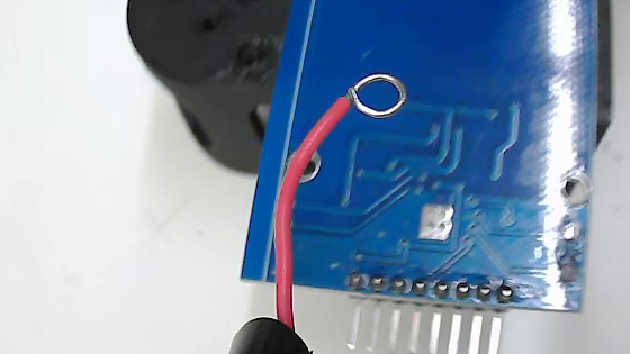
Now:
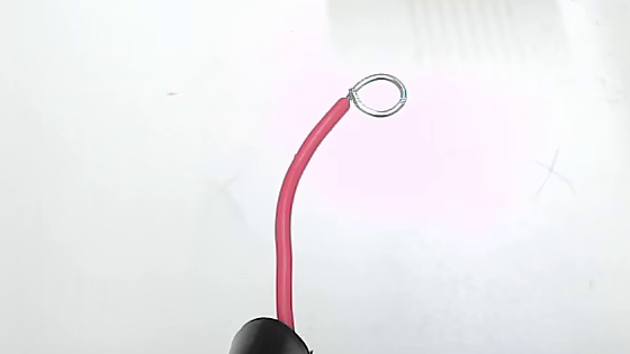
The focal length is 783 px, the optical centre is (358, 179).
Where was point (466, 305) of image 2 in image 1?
out of view
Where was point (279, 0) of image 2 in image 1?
[201, 333]
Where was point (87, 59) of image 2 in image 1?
[22, 353]
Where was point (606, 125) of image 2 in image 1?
out of view
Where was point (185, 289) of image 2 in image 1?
out of view
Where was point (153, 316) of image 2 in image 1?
out of view
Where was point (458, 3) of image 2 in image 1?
out of view
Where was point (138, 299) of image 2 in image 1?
out of view
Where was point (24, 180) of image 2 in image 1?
out of view
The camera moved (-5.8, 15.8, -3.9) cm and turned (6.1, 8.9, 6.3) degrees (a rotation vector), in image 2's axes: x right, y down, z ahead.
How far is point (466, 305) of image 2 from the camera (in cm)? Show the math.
In image 1: out of view, so can't triangulate
Estimated depth ≈ 23.7 cm
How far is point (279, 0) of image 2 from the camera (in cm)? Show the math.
In image 1: (201, 333)
Lens distortion: too large to triangulate
Estimated depth ≈ 28.8 cm
